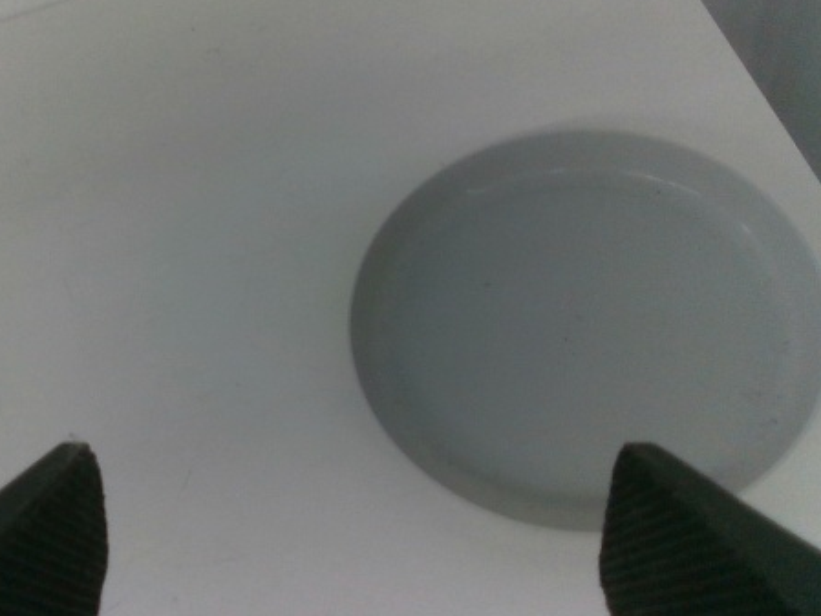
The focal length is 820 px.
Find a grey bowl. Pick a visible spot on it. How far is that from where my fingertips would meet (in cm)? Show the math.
Where the fingertips would meet: at (347, 514), depth ≈ 11.9 cm
Grey bowl: at (593, 315), depth ≈ 35.5 cm
Ahead = object depth − fingertip depth = 35.5 − 11.9 = 23.6 cm
Right of the fingertips ≈ 12.0 cm
Down from the fingertips ≈ -2.2 cm
Total distance = √(ahead² + right² + down²) = √(23.6² + 12.0² + (-2.2)²) = 26.6 cm
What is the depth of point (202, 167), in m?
0.456
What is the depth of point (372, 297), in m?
0.380
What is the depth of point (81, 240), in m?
0.447
